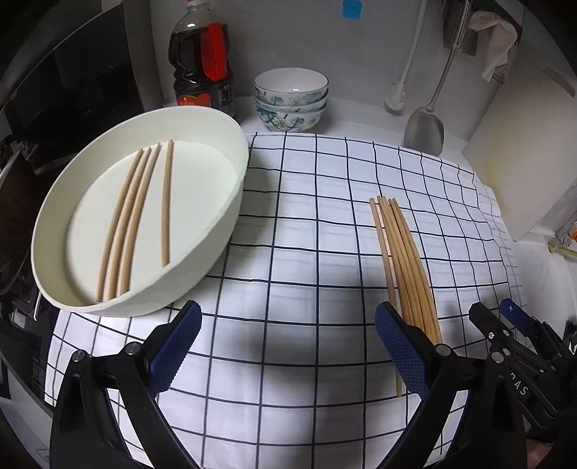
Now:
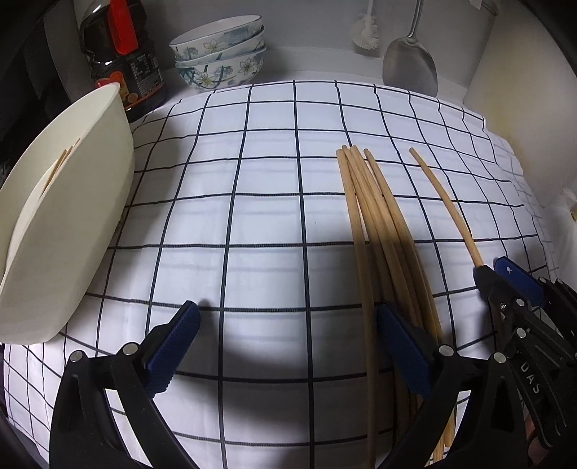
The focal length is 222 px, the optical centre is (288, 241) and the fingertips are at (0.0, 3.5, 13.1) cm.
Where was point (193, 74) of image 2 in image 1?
[273, 116]
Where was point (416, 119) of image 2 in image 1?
[423, 176]
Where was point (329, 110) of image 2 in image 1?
[369, 167]
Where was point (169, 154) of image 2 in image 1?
[261, 181]
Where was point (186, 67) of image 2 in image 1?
[269, 110]
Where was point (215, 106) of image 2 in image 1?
[291, 149]
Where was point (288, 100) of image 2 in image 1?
[343, 155]
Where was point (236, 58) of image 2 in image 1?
[309, 114]
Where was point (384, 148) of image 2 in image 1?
[401, 198]
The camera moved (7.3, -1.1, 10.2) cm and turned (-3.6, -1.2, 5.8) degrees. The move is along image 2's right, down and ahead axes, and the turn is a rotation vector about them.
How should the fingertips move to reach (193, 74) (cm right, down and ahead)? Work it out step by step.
In image 1: (273, 116)
Lens distortion: too large to triangulate
Estimated depth: about 18.3 cm
Right of the camera: about -11.0 cm
Down from the camera: about -19.2 cm
Offset = (right, down, depth) - fingertips = (-11.0, -19.2, 18.3) - (0.0, 3.5, 13.1) = (-11.0, -22.7, 5.2) cm
Would closing now pinch that exact spot? no
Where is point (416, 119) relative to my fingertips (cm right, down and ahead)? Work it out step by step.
In image 1: (423, 176)
Lens distortion: too large to triangulate
Estimated depth: about 19.8 cm
Right of the camera: about 14.8 cm
Down from the camera: about -14.1 cm
Offset = (right, down, depth) - fingertips = (14.8, -14.1, 19.8) - (0.0, 3.5, 13.1) = (14.8, -17.6, 6.7) cm
Would closing now pinch that exact spot? no
